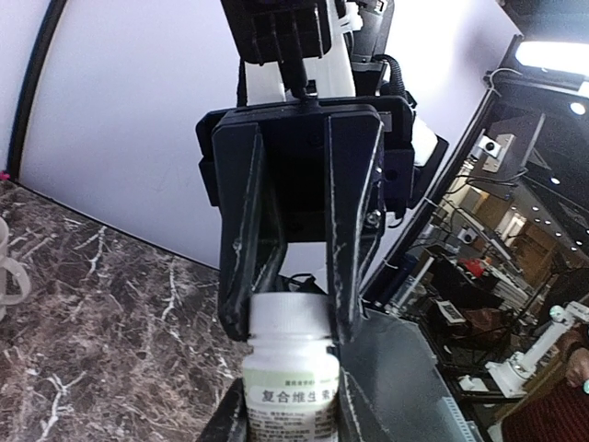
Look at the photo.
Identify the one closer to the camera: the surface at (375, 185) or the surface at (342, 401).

The surface at (342, 401)

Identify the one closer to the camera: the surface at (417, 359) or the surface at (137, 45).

The surface at (137, 45)

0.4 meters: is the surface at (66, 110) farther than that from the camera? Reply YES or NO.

YES

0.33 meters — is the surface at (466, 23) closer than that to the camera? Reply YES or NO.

NO

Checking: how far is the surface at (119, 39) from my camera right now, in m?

About 0.532 meters

